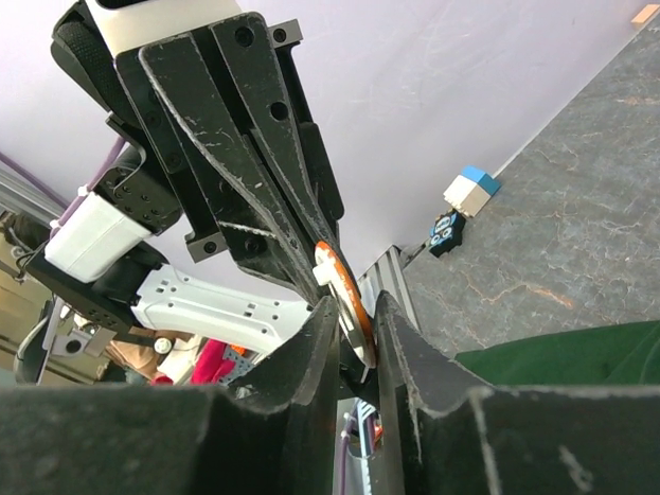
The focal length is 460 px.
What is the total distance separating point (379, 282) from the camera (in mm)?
764

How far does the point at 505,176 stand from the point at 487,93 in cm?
14.4

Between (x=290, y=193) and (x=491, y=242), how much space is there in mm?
461

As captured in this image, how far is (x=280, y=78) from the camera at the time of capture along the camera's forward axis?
0.187m

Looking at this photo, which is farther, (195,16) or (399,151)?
(399,151)

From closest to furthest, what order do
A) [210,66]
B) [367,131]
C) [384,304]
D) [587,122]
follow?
[384,304]
[210,66]
[587,122]
[367,131]

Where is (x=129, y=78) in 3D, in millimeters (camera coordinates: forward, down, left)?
(188, -67, 79)

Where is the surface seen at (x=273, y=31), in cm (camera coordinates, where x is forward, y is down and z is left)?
(20.2, -9.4, 2.4)

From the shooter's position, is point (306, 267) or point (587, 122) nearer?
point (306, 267)

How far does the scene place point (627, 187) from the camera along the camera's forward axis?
1.441ft

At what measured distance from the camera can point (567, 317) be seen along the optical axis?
1.347 ft

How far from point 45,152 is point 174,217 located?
50.7cm

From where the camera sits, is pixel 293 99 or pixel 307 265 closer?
pixel 307 265

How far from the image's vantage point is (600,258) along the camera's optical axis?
0.419 meters

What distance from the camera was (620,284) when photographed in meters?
0.383

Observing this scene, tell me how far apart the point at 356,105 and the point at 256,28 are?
1.724 feet

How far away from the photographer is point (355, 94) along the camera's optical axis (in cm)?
68.4

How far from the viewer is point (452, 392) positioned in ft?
0.235

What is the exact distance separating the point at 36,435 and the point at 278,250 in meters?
0.168

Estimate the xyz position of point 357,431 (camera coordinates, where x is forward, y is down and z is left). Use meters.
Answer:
(0.573, 0.233, -0.035)

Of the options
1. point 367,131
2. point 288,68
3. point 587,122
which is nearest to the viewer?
point 288,68

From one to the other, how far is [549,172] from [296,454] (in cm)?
59.0

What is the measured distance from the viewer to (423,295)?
638mm
